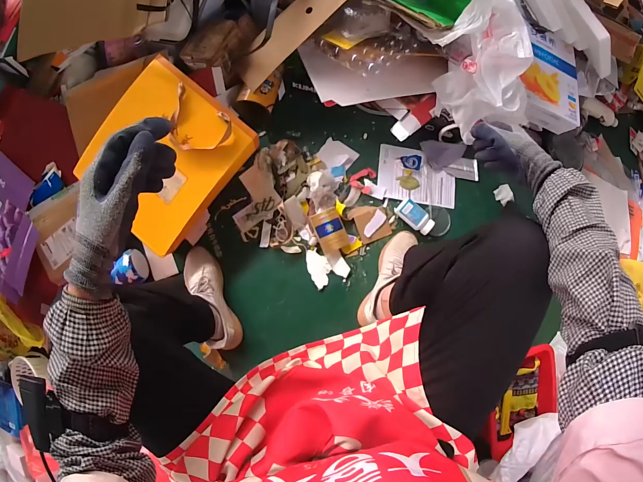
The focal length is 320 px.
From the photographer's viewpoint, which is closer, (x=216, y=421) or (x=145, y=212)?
(x=216, y=421)

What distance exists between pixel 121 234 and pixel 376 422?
11.49 inches

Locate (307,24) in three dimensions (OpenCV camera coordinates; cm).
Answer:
(-4.5, -50.6, 63.1)

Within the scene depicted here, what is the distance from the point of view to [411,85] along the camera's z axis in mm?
708

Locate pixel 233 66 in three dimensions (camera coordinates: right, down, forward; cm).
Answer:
(-24.1, -45.1, 72.9)

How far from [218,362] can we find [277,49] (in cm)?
76.1

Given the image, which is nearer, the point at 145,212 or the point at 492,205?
the point at 145,212

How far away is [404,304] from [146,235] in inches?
21.91

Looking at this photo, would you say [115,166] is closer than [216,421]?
Yes

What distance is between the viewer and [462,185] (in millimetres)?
794

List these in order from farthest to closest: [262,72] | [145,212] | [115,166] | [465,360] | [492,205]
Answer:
[492,205]
[262,72]
[145,212]
[465,360]
[115,166]

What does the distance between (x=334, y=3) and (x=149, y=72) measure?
17.37 inches

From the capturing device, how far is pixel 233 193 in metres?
0.757

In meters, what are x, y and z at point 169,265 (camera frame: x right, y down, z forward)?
(-0.384, 0.062, 0.742)

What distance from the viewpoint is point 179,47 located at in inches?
27.15

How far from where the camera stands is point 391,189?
0.785 meters

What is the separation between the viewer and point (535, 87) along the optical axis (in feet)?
2.112

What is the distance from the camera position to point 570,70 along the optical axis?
654 mm

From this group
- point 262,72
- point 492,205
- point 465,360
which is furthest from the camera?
point 492,205

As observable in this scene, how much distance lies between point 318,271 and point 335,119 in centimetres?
40.1

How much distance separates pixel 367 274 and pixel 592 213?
54.1cm

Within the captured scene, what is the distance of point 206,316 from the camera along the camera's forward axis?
0.584 meters

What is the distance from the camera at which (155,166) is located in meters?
0.256
